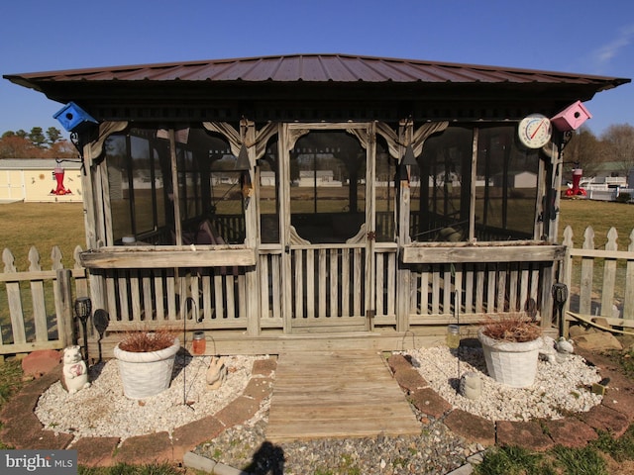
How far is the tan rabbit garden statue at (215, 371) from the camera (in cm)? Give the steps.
Endpoints: (217, 357), (215, 389)
Real size: about 31.2 cm
Size in the image = sqrt((217 - 215)^2 + (389 - 357)^2) = 32 px
Focal length: about 390 px
Distance from the camera = focal length * real size / size in the image = 390 * 31.2 / 32 = 380.2 cm
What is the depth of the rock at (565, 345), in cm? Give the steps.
Endpoints: (555, 347), (574, 347)
Real size: about 21.0 cm
Size in the image = 574 - 555 = 19 px
Distance from the camera = focal length * real size / size in the image = 390 * 21.0 / 19 = 431.1 cm
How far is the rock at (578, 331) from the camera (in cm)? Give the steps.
Endpoints: (568, 331), (586, 331)
Real size: about 23.4 cm
Size in the image = 586 - 568 = 18 px
Distance from the camera = focal length * real size / size in the image = 390 * 23.4 / 18 = 507.0 cm
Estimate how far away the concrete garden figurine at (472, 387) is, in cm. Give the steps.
Endpoints: (471, 371), (471, 399)
Real size: about 26.1 cm
Size in the image = 399 - 371 = 28 px
Distance from the camera = focal length * real size / size in the image = 390 * 26.1 / 28 = 363.5 cm
